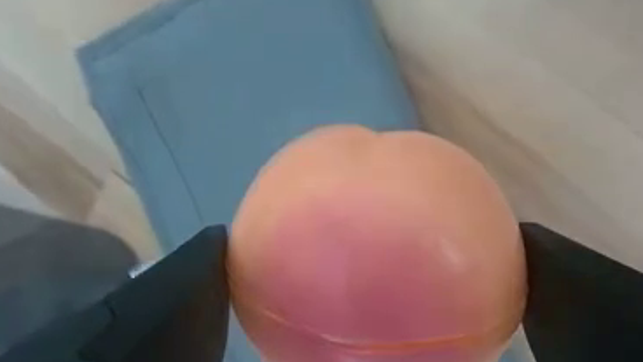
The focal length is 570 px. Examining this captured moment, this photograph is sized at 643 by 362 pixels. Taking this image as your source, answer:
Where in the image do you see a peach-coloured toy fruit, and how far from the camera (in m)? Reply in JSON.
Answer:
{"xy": [380, 289], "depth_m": 0.084}

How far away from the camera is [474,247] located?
85 millimetres

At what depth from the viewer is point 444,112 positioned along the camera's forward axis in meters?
0.20

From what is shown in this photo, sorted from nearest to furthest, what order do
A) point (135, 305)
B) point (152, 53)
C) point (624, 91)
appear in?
point (135, 305) < point (624, 91) < point (152, 53)

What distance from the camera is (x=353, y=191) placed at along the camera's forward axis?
8.8 centimetres

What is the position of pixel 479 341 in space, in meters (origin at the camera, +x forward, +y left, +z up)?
(0.087, -0.024, -0.024)

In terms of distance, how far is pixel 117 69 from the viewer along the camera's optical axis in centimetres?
21.2

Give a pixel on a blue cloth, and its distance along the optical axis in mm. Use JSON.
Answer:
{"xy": [264, 93], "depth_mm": 199}

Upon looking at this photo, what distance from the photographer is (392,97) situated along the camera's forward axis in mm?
185

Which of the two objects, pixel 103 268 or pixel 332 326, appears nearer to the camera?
pixel 332 326

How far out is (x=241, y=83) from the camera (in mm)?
201

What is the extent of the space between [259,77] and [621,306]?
0.15 m

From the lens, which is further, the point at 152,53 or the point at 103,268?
the point at 103,268

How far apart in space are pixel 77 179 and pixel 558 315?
21.9 centimetres

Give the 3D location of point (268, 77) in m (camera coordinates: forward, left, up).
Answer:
(0.197, 0.019, 0.036)

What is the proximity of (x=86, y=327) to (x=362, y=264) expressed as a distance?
3.8 centimetres

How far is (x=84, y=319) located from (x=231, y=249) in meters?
0.03

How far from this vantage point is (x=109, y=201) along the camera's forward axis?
0.818 ft

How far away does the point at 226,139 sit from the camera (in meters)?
0.21
